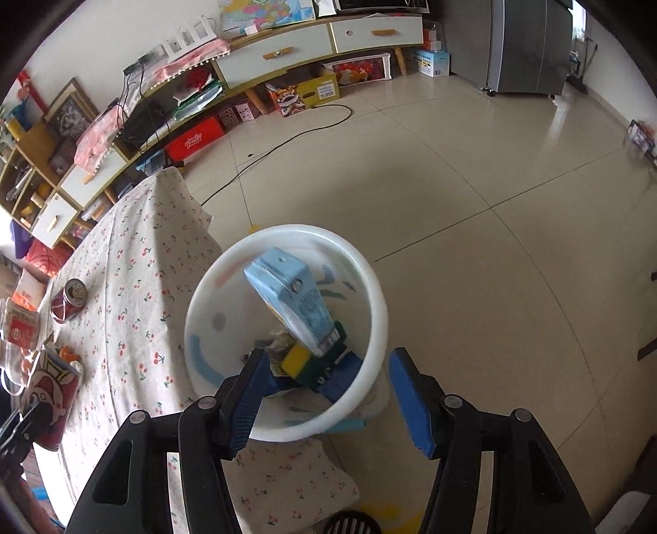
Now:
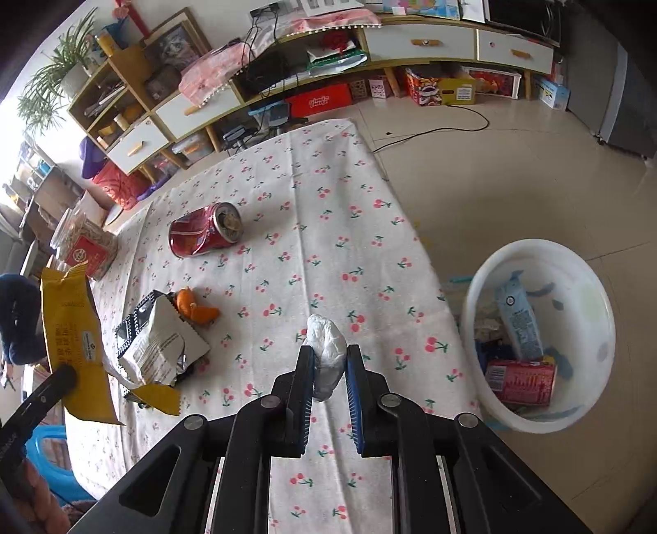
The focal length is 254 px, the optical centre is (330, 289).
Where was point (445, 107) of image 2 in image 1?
[309, 110]
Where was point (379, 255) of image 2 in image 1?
[136, 296]
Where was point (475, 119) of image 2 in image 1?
[338, 112]
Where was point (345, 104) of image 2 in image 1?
[218, 136]
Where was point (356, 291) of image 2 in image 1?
[123, 326]
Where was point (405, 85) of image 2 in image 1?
[270, 100]
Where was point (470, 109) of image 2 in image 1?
[335, 104]
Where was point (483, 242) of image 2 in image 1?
hidden
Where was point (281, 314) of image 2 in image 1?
[98, 351]
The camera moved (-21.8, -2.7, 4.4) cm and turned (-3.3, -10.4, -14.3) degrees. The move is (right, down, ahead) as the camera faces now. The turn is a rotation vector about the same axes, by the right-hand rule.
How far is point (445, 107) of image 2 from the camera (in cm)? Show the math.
Match in image 1: (309, 110)
Lens distortion: too large to triangulate
Depth by eye ≈ 77.4 cm
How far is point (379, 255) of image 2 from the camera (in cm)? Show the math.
Match in image 1: (136, 296)
Lens distortion: too large to triangulate
Depth by eye ≈ 22.4 cm
